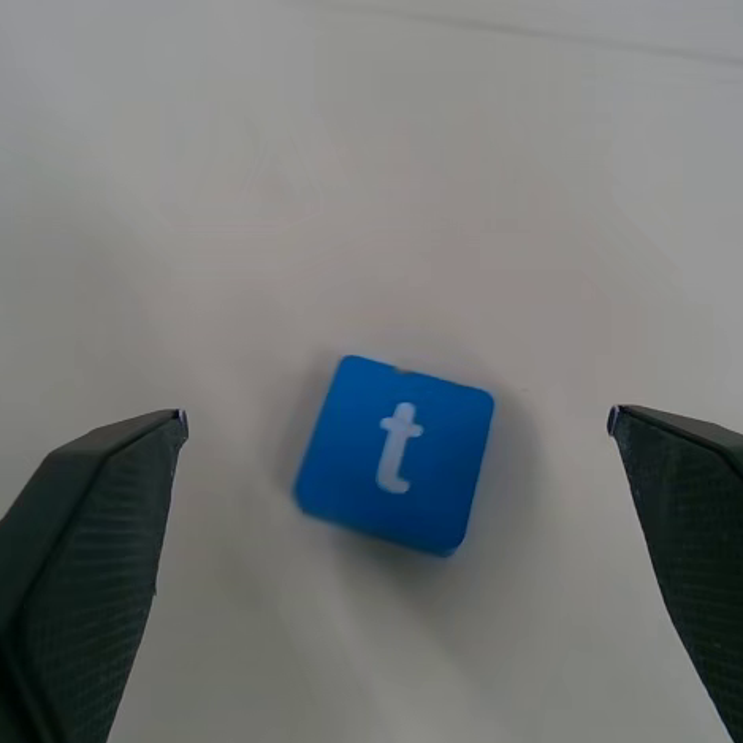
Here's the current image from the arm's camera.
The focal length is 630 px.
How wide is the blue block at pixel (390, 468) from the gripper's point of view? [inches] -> It measures about 1.3 inches.
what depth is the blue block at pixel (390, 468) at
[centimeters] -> Maybe 12.0 centimeters.
